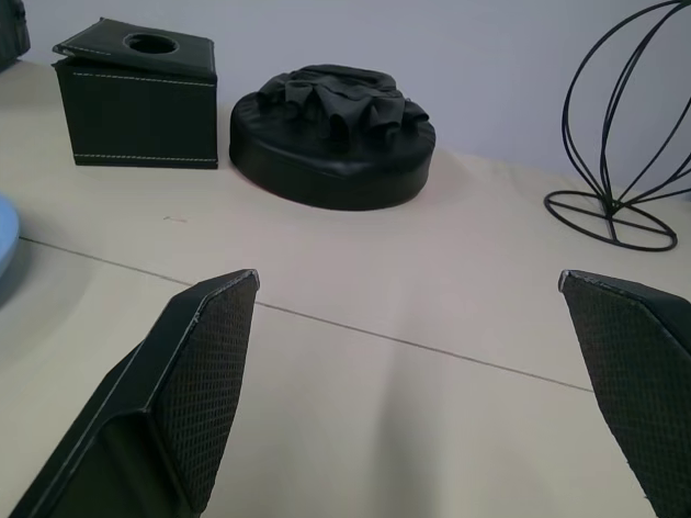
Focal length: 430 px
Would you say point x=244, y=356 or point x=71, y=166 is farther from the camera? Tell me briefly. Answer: Point x=71, y=166.
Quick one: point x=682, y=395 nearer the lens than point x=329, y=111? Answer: Yes.
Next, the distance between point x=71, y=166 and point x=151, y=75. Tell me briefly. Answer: Roughly 10.8 cm.
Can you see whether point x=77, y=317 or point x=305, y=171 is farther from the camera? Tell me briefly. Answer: Point x=305, y=171 is the more distant one.
